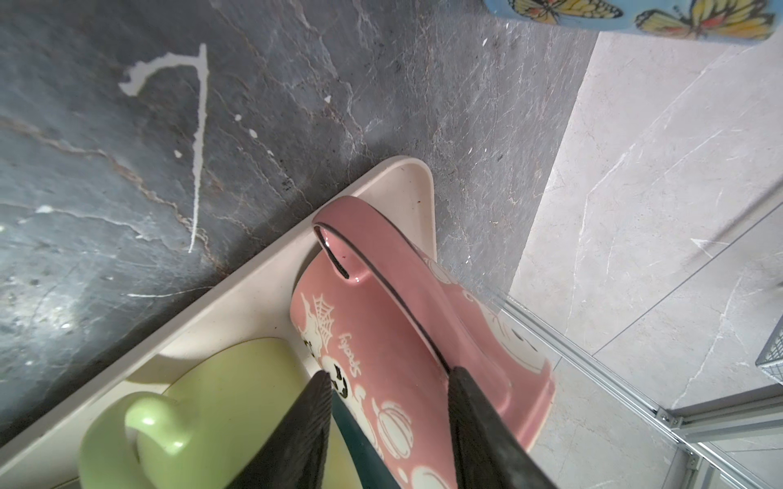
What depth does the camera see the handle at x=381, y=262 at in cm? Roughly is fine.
11 cm
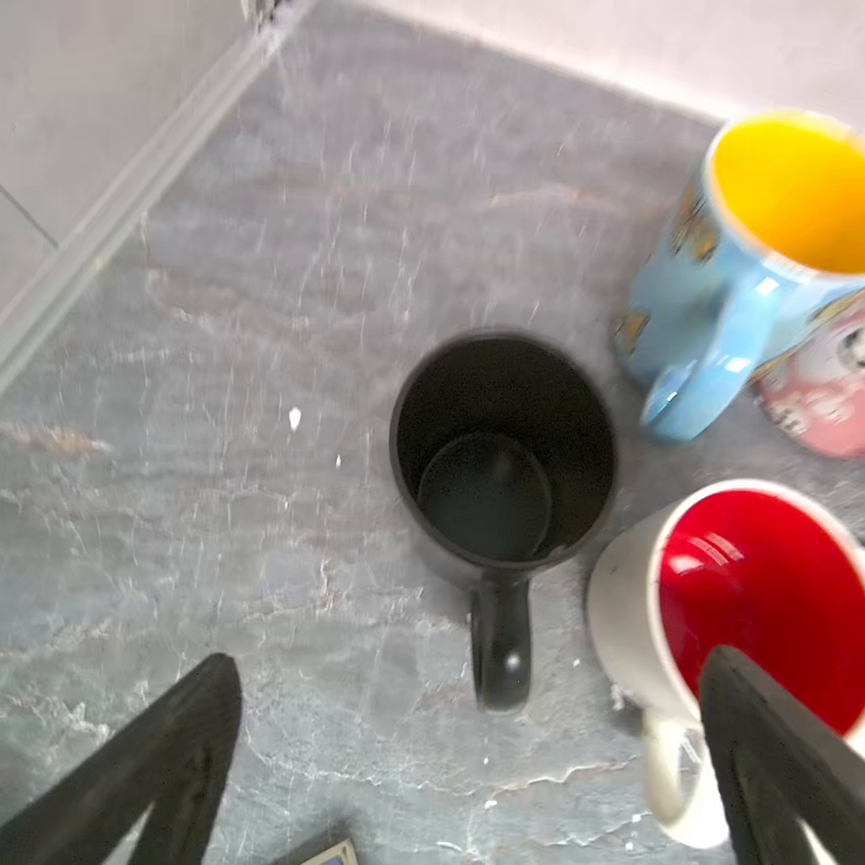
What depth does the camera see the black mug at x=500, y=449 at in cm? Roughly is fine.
26 cm
